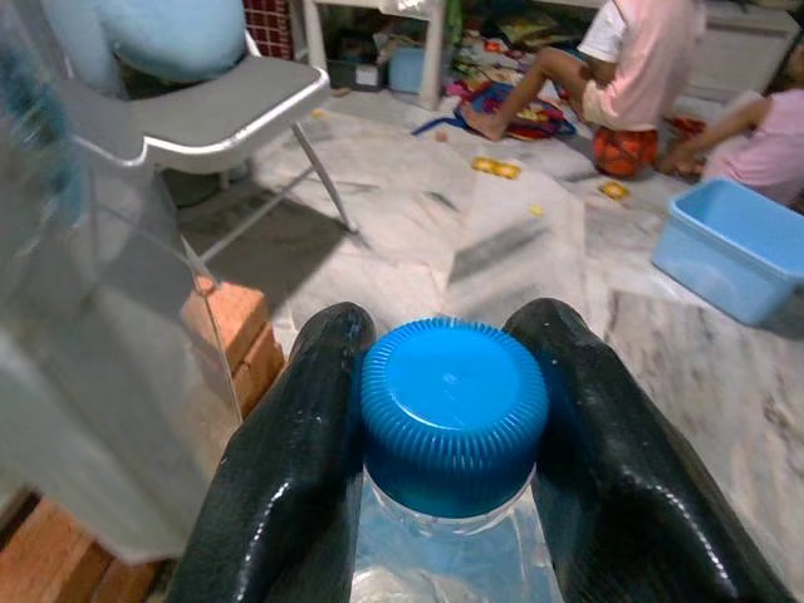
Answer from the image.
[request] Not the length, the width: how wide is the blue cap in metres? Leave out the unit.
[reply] 0.026
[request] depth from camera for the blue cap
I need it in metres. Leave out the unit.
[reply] 0.072
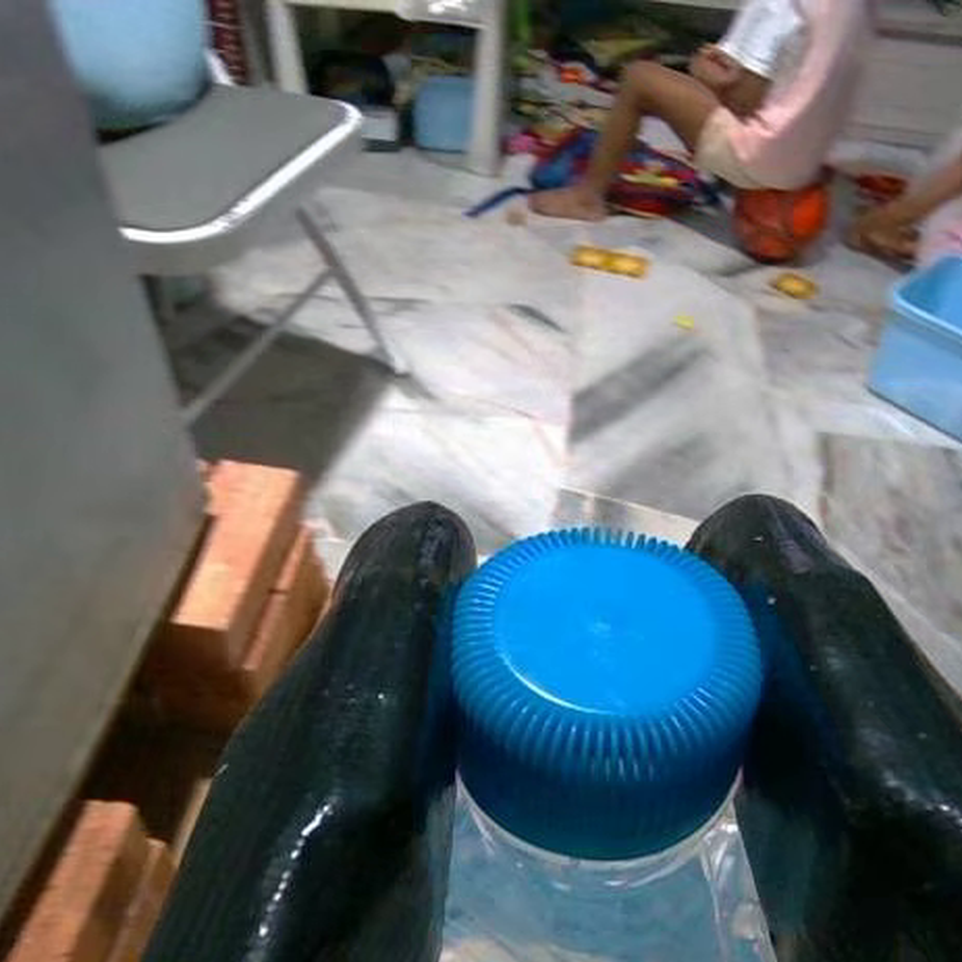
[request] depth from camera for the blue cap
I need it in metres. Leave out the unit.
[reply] 0.070
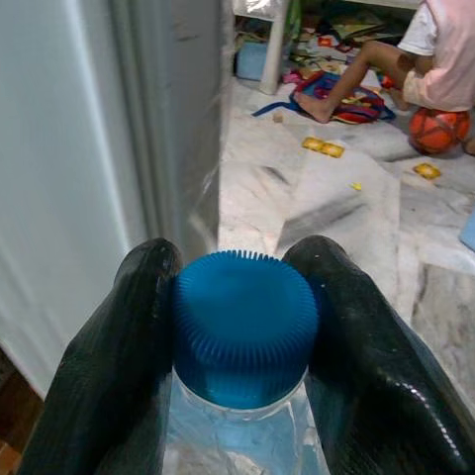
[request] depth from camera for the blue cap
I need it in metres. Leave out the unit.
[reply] 0.074
